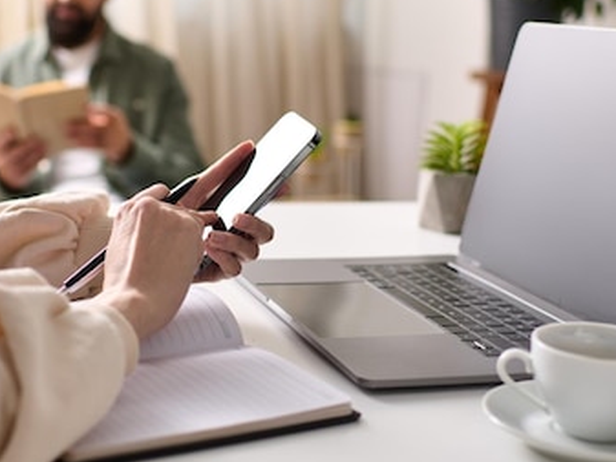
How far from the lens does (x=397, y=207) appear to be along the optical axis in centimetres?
160

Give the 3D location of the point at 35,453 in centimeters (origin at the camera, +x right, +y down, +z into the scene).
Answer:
(-16, 13, 63)

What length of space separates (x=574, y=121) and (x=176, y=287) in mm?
462

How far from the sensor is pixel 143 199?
901 millimetres

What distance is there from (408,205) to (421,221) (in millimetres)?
187

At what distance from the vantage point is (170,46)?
343cm

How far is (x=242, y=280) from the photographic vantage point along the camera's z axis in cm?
112

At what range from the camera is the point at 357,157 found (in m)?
3.76

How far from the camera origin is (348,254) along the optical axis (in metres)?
1.26

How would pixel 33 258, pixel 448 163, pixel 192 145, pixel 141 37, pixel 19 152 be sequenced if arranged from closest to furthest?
1. pixel 33 258
2. pixel 448 163
3. pixel 19 152
4. pixel 192 145
5. pixel 141 37

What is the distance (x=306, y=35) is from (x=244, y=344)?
2887 millimetres

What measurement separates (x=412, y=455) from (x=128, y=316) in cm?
22

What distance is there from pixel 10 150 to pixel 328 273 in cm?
136

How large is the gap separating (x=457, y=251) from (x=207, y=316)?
467 millimetres

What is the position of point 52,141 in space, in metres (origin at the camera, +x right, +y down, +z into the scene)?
(-0.55, -0.19, 2.31)

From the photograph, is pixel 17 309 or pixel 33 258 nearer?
pixel 17 309

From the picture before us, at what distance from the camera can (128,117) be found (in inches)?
113

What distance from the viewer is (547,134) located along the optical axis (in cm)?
112

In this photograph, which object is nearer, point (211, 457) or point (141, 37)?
point (211, 457)

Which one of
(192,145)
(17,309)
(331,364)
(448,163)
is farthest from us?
(192,145)

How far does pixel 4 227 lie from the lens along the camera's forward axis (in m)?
1.02

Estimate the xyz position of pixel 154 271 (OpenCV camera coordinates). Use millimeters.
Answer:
(-117, 31, 827)

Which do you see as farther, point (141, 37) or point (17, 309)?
point (141, 37)
